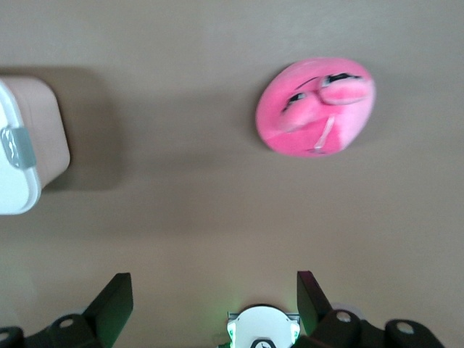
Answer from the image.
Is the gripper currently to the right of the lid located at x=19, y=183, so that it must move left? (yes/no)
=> Yes
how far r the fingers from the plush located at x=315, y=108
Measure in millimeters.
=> It measures 256 mm.
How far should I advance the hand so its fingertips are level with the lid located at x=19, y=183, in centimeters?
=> About 29.6 cm, forward only.
